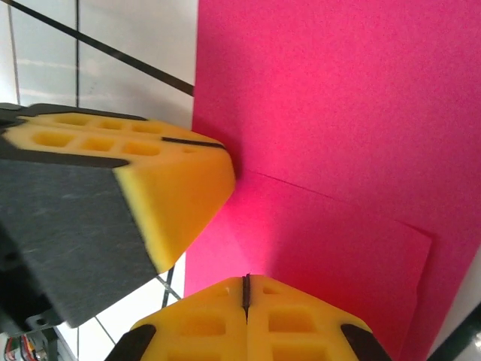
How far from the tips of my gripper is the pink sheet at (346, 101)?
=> 6.4 cm.
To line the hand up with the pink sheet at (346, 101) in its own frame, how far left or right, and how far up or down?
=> 2.6 cm right and 5.7 cm up.
